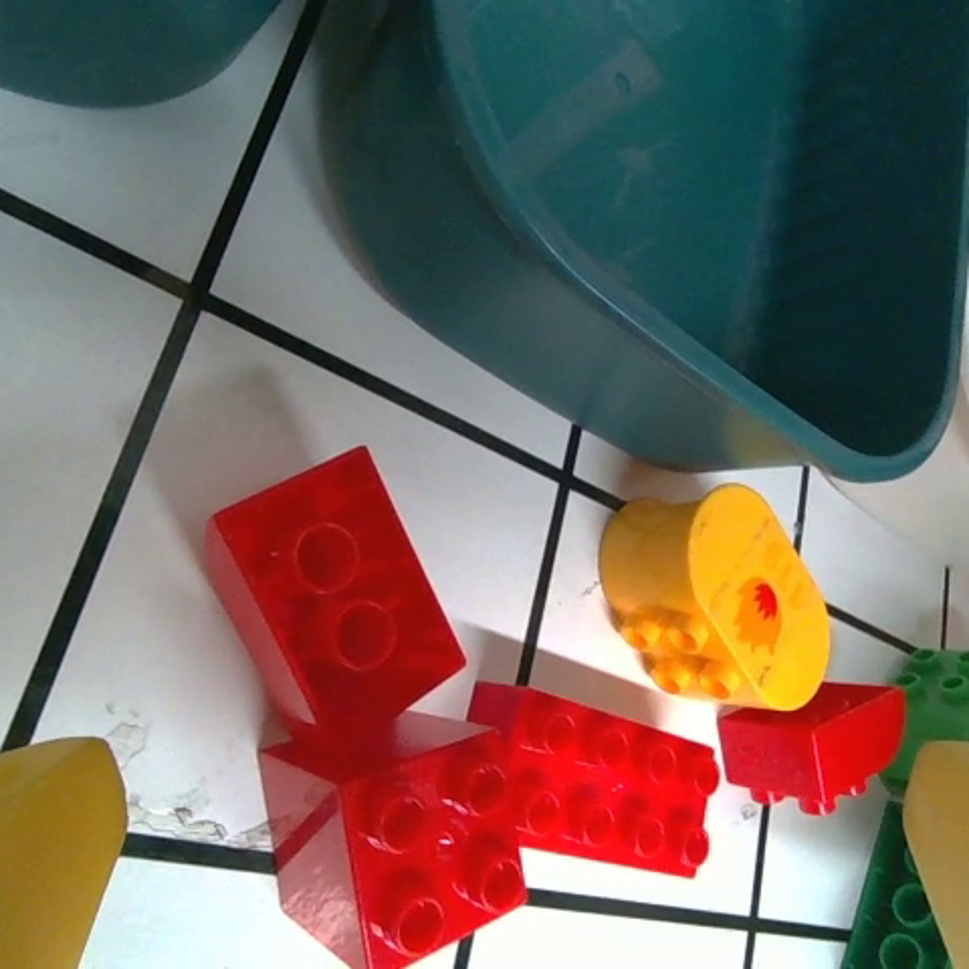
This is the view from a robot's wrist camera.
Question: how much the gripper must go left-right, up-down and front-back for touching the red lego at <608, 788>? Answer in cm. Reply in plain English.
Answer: 2.2cm right, 6.7cm down and 6.1cm forward, relative to the hand.

